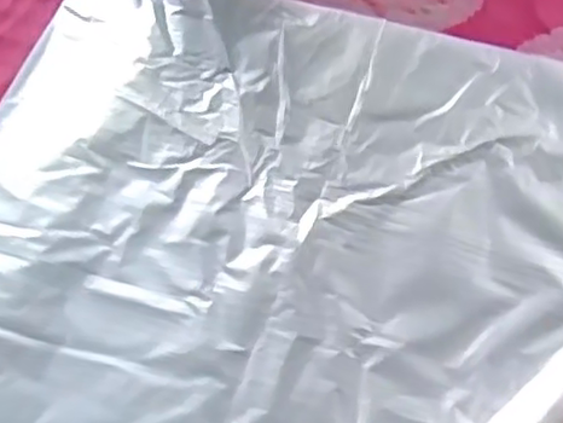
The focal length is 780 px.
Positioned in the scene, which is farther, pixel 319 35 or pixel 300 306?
pixel 319 35

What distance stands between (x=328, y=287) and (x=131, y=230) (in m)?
0.10

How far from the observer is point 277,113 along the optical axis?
0.40 m

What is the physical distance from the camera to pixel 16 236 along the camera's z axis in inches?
15.12

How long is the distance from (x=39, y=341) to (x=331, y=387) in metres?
0.13

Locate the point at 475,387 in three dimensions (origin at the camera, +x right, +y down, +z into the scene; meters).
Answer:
(0.083, 0.074, 0.331)

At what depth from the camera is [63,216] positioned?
0.39m

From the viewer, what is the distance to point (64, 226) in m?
0.39

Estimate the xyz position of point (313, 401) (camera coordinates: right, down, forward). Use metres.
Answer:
(0.015, 0.079, 0.339)

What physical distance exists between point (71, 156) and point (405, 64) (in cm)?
17.4

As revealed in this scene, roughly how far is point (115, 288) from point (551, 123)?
0.727 ft

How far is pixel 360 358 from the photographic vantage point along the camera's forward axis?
342 mm

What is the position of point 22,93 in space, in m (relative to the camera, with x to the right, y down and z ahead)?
(-0.134, -0.063, 0.424)

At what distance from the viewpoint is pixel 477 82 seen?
387mm

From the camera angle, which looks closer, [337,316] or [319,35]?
[337,316]

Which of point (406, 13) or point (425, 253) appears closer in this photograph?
point (425, 253)

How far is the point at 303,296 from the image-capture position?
0.36 meters

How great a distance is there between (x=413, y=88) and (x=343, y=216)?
7.9cm

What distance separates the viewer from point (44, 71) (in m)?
0.43

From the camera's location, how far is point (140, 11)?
436 mm

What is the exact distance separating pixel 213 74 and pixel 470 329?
186mm
